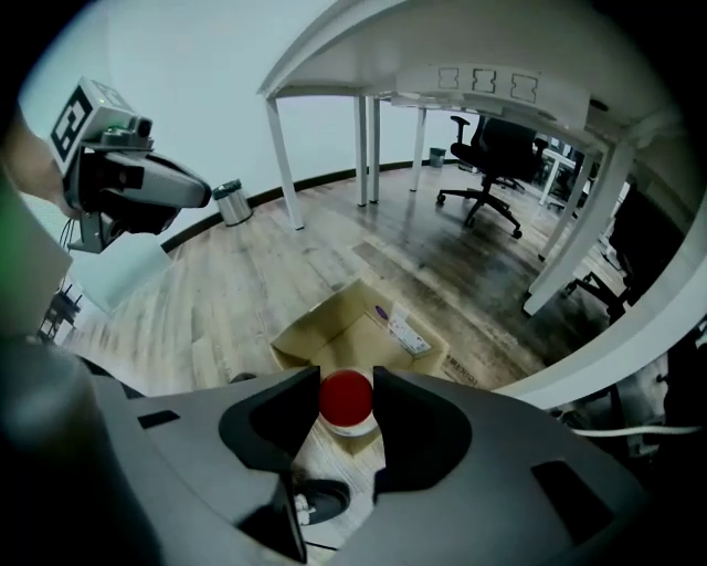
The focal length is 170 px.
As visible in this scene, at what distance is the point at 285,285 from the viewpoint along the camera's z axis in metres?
0.665

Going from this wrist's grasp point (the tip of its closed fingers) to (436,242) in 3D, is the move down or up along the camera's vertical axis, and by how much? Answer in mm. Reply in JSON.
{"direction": "up", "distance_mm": 262}

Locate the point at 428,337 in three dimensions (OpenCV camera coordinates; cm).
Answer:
(17.7, 12.6, 35.0)

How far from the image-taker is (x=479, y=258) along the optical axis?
72.0cm

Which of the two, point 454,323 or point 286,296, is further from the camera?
point 286,296

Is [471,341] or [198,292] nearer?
[471,341]

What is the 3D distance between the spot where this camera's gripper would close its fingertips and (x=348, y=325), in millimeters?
413

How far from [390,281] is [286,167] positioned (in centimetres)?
74.9

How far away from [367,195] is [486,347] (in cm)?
111.3

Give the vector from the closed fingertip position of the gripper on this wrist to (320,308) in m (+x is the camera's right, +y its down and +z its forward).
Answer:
(-0.066, 0.014, 0.304)

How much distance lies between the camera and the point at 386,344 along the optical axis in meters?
0.468

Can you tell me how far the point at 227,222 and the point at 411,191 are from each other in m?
1.564

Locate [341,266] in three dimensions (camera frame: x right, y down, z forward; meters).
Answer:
(-0.036, -0.066, 0.719)

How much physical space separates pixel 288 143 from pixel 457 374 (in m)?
1.855

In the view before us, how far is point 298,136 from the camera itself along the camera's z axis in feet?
3.793

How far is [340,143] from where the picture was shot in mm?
1395

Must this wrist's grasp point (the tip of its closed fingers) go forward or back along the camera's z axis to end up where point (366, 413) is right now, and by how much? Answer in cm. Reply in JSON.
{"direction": "back", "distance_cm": 2.4}

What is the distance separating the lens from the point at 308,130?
1.164 meters

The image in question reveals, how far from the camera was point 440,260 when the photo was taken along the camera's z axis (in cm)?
72.0

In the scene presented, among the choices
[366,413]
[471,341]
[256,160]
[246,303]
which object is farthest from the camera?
[256,160]

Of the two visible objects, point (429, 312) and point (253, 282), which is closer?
point (429, 312)

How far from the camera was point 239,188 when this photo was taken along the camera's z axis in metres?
0.993

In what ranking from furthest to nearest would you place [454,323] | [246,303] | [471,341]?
1. [246,303]
2. [454,323]
3. [471,341]

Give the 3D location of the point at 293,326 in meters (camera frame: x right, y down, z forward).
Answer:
(-0.133, 0.104, 0.372)

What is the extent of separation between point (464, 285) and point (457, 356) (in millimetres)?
312

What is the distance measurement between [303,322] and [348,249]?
49.5 centimetres

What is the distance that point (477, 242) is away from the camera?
31.79 inches
